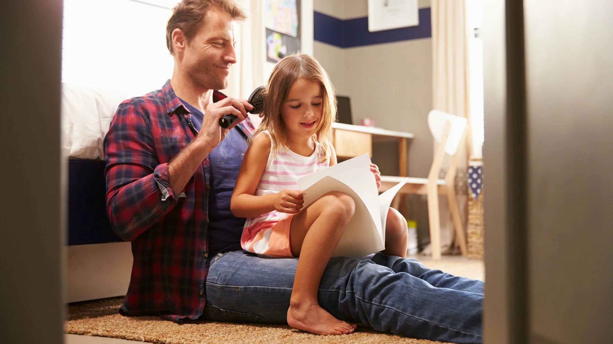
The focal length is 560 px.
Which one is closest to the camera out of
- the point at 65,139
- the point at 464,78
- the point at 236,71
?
the point at 65,139

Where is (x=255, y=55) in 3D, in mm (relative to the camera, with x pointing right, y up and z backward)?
(-277, 629, -3010)

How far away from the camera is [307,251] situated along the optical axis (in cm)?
113

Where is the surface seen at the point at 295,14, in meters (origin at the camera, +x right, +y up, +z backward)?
(-0.07, 1.01, -3.54)

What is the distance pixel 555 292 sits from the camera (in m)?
0.44

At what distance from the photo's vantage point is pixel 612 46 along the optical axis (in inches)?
18.2

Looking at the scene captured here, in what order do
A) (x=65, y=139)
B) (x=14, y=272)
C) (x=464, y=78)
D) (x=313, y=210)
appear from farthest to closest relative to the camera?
(x=464, y=78)
(x=65, y=139)
(x=313, y=210)
(x=14, y=272)

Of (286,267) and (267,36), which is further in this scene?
(267,36)

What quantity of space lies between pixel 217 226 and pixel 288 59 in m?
0.45

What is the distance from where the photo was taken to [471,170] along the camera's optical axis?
126 inches

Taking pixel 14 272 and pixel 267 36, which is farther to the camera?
pixel 267 36

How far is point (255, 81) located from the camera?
9.82 ft

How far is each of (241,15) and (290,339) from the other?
2.97ft

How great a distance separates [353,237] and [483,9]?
822 millimetres

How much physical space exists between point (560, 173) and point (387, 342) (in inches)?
25.6

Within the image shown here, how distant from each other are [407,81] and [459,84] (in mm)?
450

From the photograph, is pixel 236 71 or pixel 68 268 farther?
pixel 236 71

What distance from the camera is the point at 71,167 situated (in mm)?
1391

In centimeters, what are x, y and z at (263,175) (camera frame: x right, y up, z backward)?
(-10, -1, -135)

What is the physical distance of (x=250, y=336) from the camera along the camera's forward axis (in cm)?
110

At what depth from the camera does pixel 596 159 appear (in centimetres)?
45

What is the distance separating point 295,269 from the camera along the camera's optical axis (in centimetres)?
117

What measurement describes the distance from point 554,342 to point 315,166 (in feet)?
3.30
